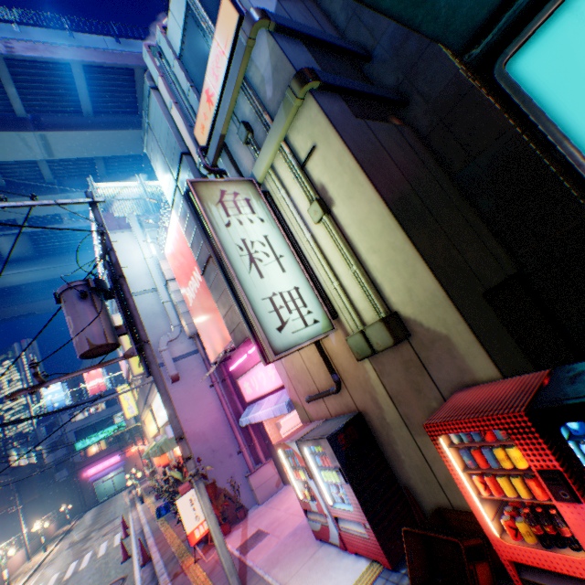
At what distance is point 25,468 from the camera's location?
129 ft

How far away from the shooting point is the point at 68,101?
61.3 ft

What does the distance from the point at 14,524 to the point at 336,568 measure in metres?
41.0

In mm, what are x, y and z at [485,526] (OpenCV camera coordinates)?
(2001, 2417, 3027)

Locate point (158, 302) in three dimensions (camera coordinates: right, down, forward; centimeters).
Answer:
(-536, 38, 1172)

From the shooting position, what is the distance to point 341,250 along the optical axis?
479 centimetres

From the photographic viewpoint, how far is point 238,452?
34.5ft

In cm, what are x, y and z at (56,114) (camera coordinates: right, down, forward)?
(-1526, -1148, 1889)

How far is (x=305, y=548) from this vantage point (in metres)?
6.09

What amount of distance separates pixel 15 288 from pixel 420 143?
43.6 meters

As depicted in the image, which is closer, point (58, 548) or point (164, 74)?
point (164, 74)

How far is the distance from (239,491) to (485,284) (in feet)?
33.1

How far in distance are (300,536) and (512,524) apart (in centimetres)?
535

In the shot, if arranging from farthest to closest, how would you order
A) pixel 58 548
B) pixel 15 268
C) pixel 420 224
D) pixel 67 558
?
pixel 15 268
pixel 58 548
pixel 67 558
pixel 420 224

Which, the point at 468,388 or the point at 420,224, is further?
the point at 420,224

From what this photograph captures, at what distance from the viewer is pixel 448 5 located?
1.13 metres

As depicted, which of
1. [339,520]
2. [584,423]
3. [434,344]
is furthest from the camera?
[339,520]

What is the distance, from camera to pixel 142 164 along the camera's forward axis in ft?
82.6

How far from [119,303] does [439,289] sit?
270 inches

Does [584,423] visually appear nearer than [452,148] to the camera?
Yes

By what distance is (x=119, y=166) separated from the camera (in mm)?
24359

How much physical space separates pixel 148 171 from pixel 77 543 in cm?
2961

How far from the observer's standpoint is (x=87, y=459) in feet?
152
